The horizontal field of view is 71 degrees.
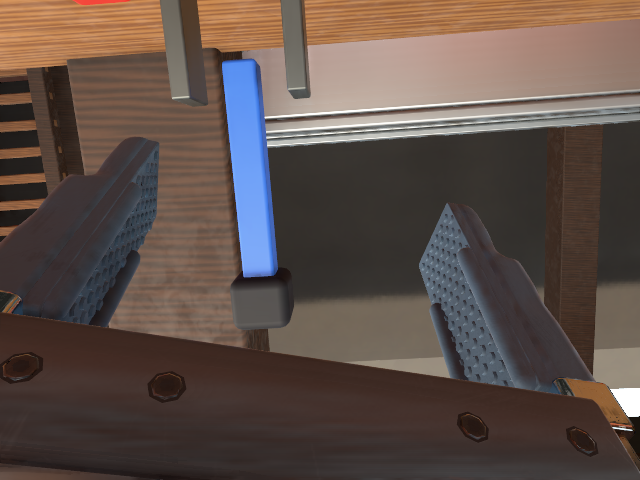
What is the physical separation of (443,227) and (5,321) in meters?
0.124

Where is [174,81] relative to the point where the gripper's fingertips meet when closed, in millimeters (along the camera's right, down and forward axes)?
(-92, -97, 152)

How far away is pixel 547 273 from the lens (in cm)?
330.8

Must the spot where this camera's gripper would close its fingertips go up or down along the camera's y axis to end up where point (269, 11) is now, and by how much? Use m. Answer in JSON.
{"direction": "up", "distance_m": 0.300}

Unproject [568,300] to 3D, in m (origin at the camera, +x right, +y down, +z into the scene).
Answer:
(1.734, 0.422, 3.138)

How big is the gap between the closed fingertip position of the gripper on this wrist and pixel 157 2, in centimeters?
52.3

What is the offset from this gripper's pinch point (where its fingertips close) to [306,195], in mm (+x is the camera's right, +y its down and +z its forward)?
(-133, -448, 4483)

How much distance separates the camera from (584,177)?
2.985 metres

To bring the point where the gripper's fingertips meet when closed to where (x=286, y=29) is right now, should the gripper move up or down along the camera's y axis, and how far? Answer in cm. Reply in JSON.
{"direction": "up", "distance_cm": 12.8}

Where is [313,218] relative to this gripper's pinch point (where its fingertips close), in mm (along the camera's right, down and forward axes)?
(-61, -213, 4524)

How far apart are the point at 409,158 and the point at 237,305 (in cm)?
440.1

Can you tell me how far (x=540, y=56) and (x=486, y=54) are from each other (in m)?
0.125

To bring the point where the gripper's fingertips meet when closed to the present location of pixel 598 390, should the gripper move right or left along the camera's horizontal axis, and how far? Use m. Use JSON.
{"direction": "right", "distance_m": 0.062}

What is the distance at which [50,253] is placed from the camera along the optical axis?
87 mm

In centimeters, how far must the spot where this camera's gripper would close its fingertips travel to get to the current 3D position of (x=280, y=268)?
20.9

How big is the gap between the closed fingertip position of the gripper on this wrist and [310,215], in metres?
4.527

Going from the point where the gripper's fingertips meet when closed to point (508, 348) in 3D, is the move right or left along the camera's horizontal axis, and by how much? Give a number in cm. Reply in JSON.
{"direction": "right", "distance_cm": 4.8}

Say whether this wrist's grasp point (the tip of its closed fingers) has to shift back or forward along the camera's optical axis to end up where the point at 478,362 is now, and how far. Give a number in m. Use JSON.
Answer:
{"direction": "back", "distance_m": 0.039}

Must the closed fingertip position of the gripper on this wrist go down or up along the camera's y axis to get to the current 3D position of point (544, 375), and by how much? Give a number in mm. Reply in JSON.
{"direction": "down", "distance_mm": 39}

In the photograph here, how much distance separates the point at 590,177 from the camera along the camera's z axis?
2.984 m
